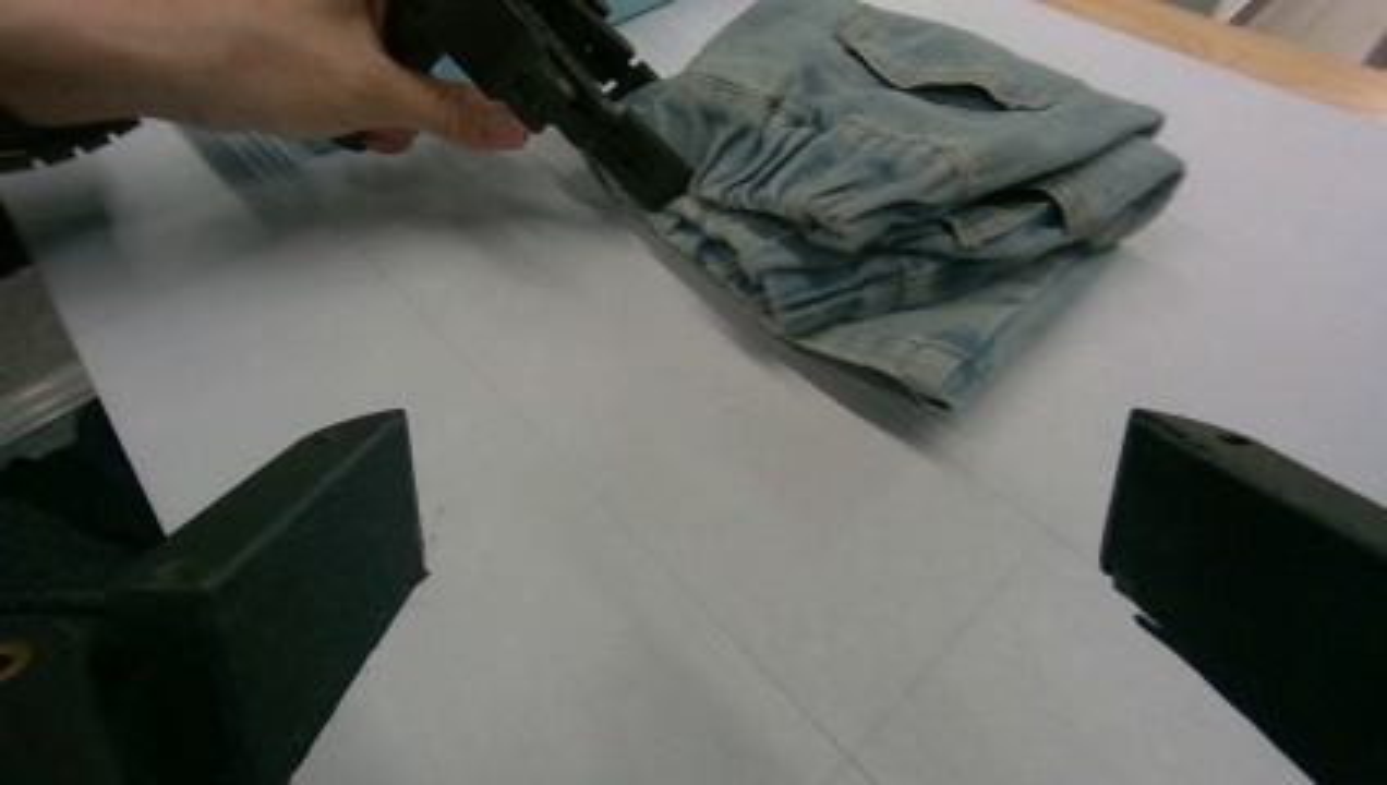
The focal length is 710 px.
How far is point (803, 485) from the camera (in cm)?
23.0
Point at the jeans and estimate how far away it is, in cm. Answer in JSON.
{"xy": [927, 174], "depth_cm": 22.1}
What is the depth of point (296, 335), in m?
0.28
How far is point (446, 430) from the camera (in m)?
0.25
